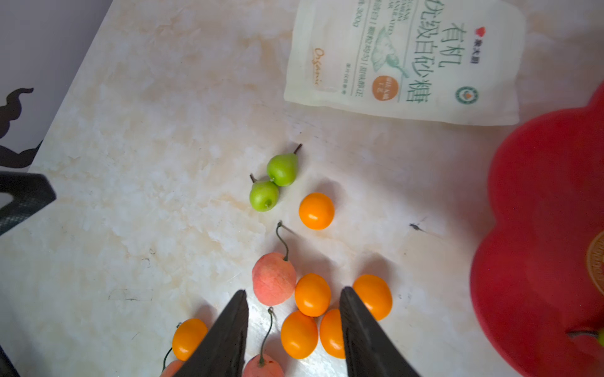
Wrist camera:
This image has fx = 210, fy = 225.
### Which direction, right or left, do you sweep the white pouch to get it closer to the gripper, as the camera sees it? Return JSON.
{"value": "left"}

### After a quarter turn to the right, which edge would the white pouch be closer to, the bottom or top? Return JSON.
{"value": "bottom"}

